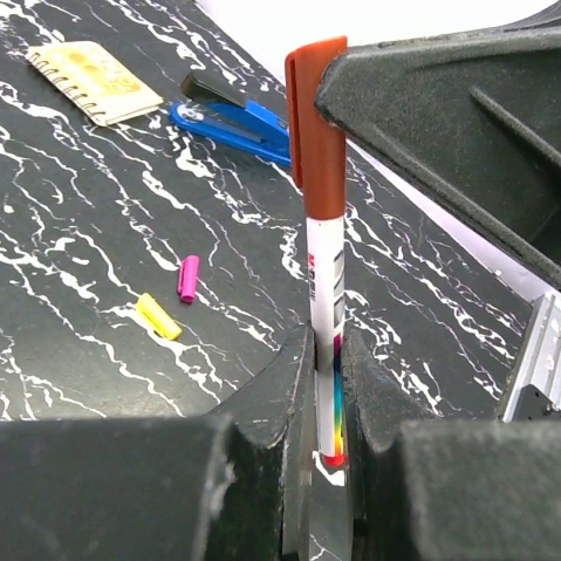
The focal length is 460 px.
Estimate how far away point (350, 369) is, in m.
0.111
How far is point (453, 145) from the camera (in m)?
0.109
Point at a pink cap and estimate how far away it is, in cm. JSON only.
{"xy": [190, 267], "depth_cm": 39.4}
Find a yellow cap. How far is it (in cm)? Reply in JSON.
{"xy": [166, 327], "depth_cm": 35.7}
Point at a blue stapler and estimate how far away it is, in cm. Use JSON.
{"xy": [220, 115], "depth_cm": 52.1}
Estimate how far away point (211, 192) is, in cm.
46.7
